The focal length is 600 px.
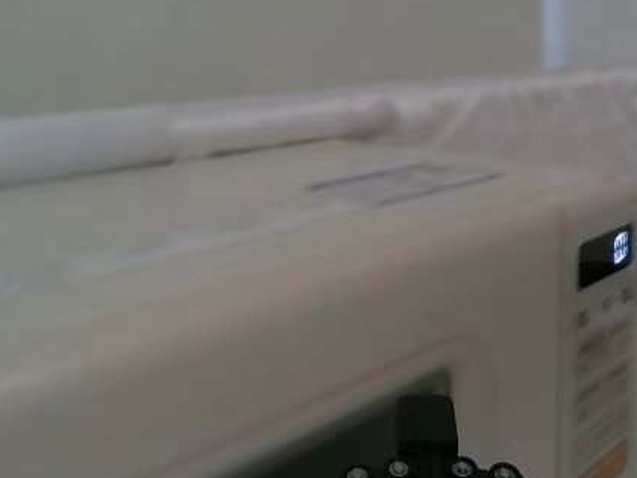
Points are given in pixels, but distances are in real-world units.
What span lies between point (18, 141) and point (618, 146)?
69.7 centimetres

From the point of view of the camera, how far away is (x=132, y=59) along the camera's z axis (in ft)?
1.785

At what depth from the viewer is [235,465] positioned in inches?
7.51

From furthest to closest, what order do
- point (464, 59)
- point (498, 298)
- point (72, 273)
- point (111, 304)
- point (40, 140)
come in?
point (464, 59)
point (40, 140)
point (498, 298)
point (72, 273)
point (111, 304)

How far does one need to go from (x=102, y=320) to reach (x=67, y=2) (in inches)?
16.54

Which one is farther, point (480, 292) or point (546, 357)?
point (546, 357)

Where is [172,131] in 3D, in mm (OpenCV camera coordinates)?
(-105, -78, 446)

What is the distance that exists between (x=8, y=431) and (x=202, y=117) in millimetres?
339

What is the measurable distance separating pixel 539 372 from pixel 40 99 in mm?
439

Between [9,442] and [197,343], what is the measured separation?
48 mm

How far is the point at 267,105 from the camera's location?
495mm

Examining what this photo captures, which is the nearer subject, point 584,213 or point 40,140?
point 584,213

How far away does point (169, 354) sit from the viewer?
0.554ft

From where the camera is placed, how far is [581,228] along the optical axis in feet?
0.893

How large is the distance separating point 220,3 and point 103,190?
0.946 feet

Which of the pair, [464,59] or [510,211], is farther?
[464,59]

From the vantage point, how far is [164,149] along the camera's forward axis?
1.454ft

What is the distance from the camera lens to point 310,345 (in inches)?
7.81

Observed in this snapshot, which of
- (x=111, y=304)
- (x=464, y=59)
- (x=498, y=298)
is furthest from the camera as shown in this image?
(x=464, y=59)

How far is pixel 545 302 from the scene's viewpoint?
0.881 ft

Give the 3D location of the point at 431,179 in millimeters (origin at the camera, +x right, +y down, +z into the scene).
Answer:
(63, -33, 332)

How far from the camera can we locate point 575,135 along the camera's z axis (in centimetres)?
71.6

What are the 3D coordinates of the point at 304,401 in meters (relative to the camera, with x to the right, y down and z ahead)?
(-0.004, 0.052, 0.200)
